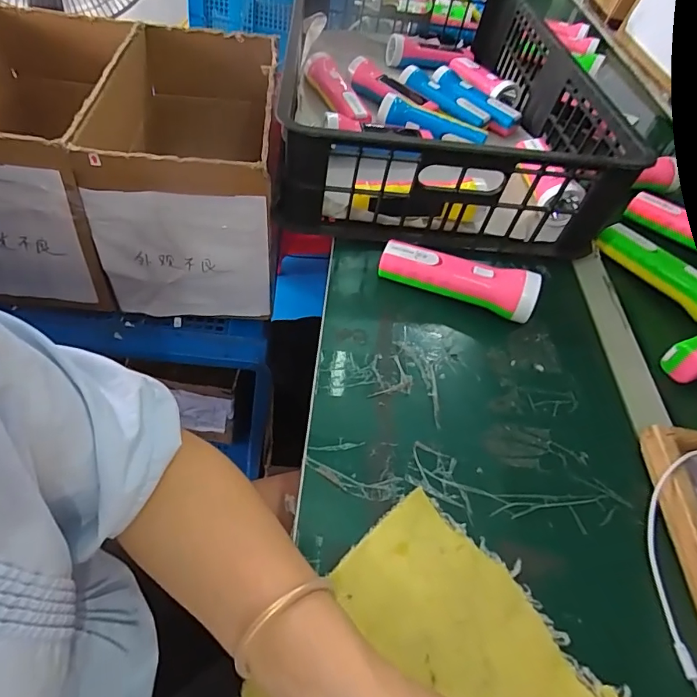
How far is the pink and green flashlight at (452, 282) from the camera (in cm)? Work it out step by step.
Edges: (382, 250), (537, 302)
Actual size ≈ 17.6 cm
Size in pixels = √((537 − 382)² + (302 − 250)²) = 163 px
Focal length ≈ 470 px
Depth = focal length × actual size ÷ size in pixels = 470 × 17.6 ÷ 163 = 50.7 cm
